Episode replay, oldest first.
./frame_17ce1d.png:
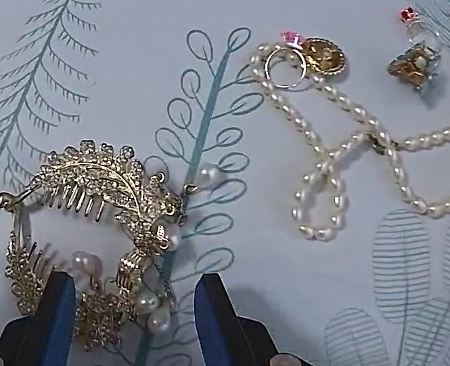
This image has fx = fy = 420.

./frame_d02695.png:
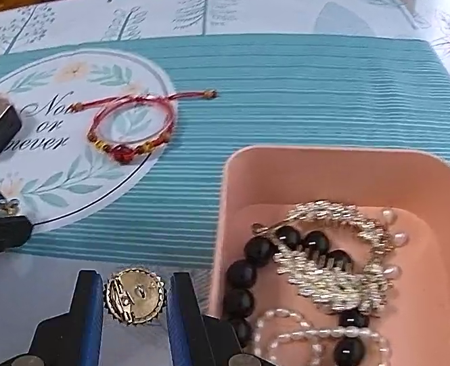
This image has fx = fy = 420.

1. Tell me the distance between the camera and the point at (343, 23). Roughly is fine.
The camera sees the point at (343, 23) at a depth of 37 cm.
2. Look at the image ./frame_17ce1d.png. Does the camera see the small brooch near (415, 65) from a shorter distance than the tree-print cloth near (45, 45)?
Yes.
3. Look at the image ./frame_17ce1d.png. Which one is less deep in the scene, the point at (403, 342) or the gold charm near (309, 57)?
In the depth comparison of the point at (403, 342) and the gold charm near (309, 57), the closer one is the point at (403, 342).
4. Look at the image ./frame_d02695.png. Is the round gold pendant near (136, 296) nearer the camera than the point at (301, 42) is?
Yes.
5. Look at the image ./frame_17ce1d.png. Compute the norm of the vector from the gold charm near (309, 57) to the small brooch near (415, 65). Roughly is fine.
Going straight from the gold charm near (309, 57) to the small brooch near (415, 65) covers 4 cm.
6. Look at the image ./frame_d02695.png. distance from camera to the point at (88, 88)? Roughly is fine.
Looking through the camera, the point at (88, 88) is about 33 cm away.
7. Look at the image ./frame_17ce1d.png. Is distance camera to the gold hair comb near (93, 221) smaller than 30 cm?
Yes.
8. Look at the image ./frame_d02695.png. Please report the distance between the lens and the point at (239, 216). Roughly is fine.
The scene depth at the point at (239, 216) is 23 cm.
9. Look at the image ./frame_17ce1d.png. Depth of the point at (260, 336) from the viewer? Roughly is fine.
The distance between the lens and the point at (260, 336) is 9 cm.
